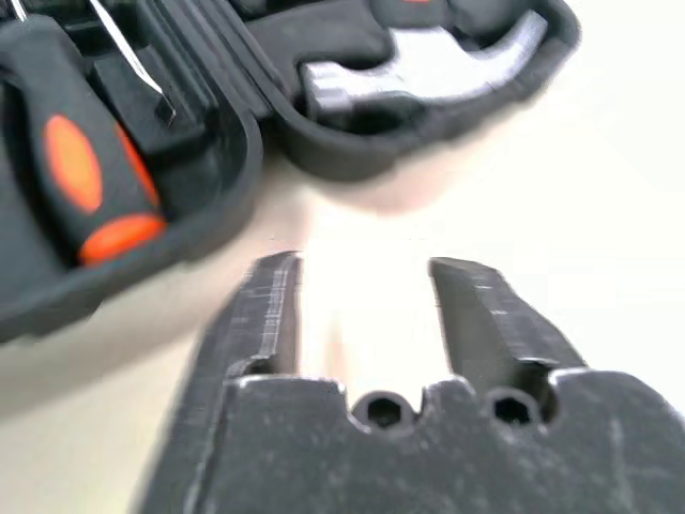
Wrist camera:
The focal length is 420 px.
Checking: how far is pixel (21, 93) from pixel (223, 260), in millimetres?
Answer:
About 83 millimetres.
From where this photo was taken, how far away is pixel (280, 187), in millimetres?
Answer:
I'd say 154 millimetres.
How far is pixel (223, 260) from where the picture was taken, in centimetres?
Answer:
14 centimetres.
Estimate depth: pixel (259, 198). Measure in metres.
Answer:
It's about 0.15 metres away.
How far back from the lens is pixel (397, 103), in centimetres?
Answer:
About 16 centimetres from the camera.
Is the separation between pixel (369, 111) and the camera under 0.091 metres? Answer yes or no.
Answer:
no
